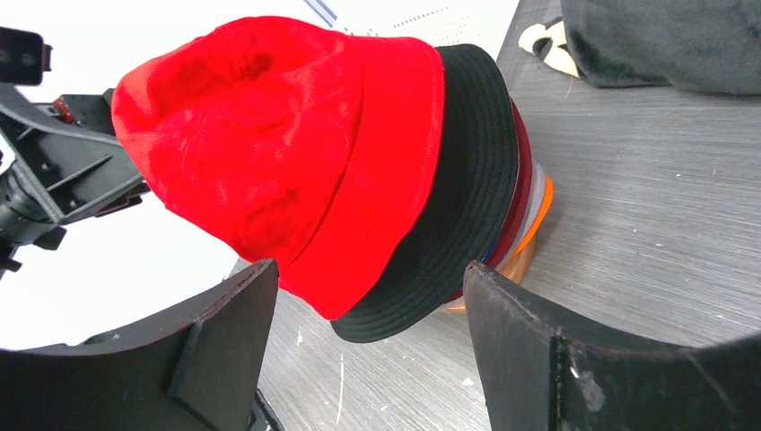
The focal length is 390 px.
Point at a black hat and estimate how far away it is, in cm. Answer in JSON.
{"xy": [466, 180], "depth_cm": 27.0}
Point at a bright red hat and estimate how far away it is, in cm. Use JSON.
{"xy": [286, 135], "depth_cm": 21.5}
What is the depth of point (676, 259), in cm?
30.0
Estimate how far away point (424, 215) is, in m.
0.267
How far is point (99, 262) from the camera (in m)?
0.745
